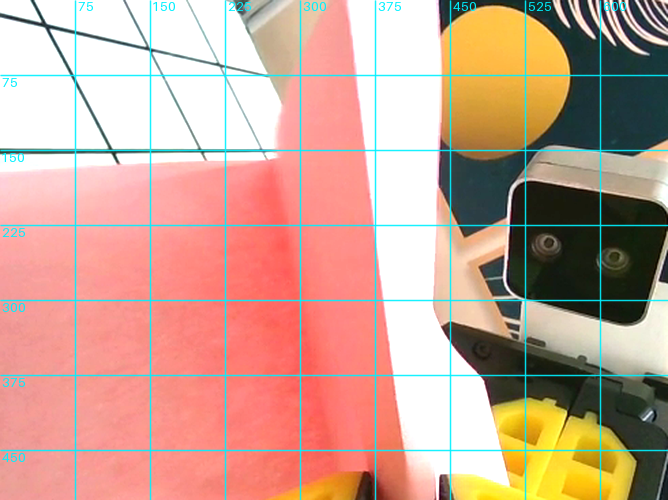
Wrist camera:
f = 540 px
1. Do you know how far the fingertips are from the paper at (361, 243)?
4.7 centimeters
